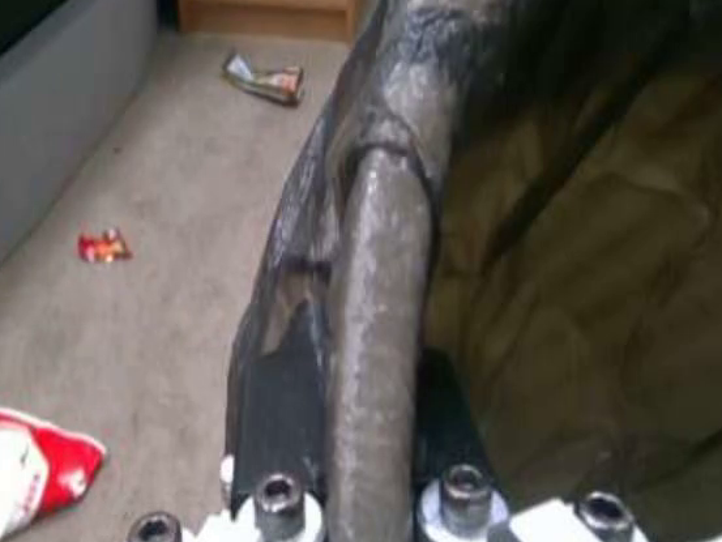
Comparing the point at (196, 35) and the point at (179, 184), the smaller distance from the camera belongs to the point at (179, 184).
The estimated depth of the point at (137, 184) from the camera is 1001 millimeters.
Measured from the camera, the closer of the point at (244, 97) and the point at (122, 362) is the point at (122, 362).
Comparing the point at (17, 357) with the point at (260, 145), the nearer to the camera is the point at (17, 357).
The 3D distance between the point at (122, 362) and the point at (179, 184) comes to 338 millimeters.
